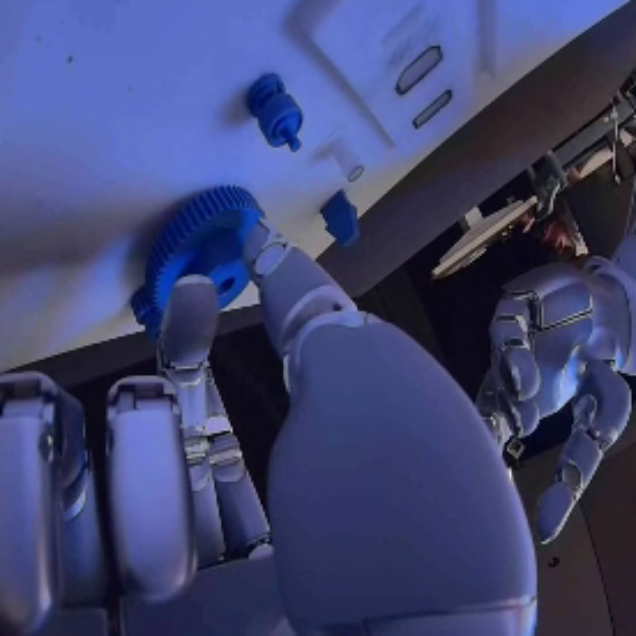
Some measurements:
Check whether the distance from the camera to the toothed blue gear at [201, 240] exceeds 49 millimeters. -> Yes
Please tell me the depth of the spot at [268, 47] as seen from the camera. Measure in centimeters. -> 8.1 centimeters from the camera.
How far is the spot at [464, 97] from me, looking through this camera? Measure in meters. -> Maybe 0.155 meters.
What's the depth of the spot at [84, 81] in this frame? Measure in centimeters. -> It's roughly 5.3 centimeters from the lens.
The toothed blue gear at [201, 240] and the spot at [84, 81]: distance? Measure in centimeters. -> Straight line: 6.9 centimeters.
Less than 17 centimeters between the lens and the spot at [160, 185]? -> Yes
